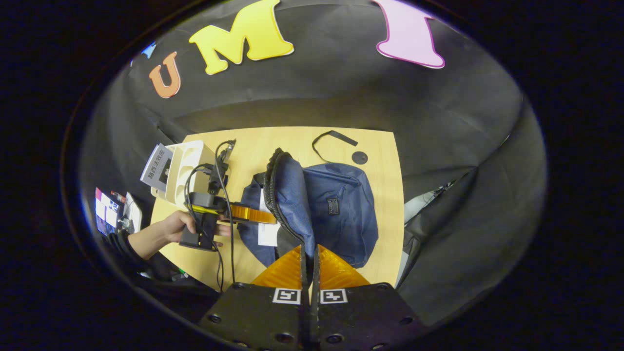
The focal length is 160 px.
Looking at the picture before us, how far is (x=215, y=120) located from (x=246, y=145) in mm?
238

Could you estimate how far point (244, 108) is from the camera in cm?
51.2

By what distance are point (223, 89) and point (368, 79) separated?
1.607ft

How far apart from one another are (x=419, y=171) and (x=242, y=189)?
731 millimetres

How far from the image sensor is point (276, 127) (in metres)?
0.621

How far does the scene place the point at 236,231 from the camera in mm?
440

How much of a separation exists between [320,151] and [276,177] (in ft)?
1.290

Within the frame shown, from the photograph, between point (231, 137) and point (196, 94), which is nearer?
point (196, 94)

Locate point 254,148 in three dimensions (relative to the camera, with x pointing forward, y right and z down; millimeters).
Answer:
(585, -231, -138)

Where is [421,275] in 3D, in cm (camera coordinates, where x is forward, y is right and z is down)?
(56.7, 62.6, 62.8)

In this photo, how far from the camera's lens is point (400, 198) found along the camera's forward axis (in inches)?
16.54

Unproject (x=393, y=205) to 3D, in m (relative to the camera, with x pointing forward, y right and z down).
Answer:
(0.415, 0.239, 0.089)

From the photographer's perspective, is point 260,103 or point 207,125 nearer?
point 260,103

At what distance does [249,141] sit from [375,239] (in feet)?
2.023

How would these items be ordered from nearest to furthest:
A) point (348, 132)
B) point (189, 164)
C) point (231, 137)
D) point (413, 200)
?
point (189, 164), point (348, 132), point (231, 137), point (413, 200)

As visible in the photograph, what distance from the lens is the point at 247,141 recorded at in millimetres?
611

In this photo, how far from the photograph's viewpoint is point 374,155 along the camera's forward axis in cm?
50.0

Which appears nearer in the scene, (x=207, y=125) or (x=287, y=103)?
(x=287, y=103)

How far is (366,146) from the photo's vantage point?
0.520 meters

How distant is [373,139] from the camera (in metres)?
0.530

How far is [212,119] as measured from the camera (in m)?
0.580

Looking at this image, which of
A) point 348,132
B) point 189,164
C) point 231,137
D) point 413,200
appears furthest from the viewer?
point 413,200

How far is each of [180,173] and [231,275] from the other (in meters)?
0.415
